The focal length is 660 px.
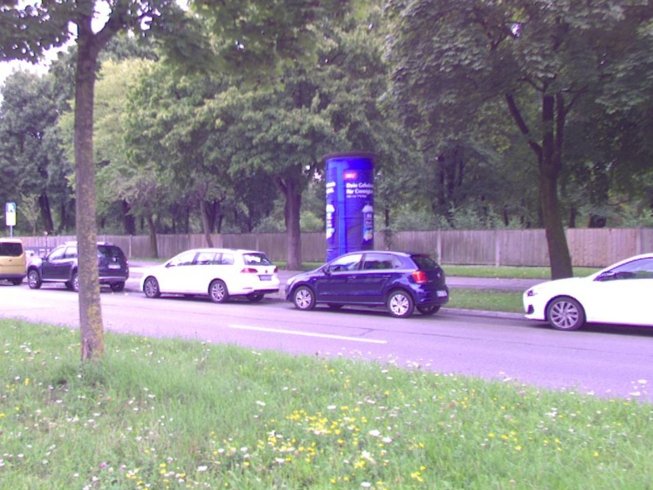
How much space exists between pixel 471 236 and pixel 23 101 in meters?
45.2

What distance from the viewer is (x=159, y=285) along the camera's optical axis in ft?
61.6

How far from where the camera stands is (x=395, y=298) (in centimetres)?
1467

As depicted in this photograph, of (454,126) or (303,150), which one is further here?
(303,150)

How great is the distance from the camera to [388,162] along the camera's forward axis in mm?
29437

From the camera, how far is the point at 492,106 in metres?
21.7

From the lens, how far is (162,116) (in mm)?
23218

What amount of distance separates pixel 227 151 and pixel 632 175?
1321 centimetres

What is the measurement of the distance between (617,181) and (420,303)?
1232 centimetres

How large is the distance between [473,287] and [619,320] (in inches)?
337

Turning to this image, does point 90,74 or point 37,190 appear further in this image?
point 37,190

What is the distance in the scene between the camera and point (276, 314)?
1500 centimetres

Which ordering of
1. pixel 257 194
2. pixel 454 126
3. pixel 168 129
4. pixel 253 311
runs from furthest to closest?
1. pixel 257 194
2. pixel 168 129
3. pixel 454 126
4. pixel 253 311

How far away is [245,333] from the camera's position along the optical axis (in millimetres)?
11127

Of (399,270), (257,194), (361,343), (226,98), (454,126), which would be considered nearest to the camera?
(361,343)

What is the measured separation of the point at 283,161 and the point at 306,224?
19145 mm

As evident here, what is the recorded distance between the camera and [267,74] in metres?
6.08

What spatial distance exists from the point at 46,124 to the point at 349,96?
4652cm

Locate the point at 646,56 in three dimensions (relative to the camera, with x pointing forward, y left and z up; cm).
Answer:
(1242, -552, 320)

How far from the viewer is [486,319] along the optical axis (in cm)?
1527

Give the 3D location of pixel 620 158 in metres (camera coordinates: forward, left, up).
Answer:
(21.47, -8.77, 2.56)

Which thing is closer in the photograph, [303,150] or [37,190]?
[303,150]

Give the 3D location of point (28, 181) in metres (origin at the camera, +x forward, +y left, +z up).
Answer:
(60.37, 28.45, 5.89)
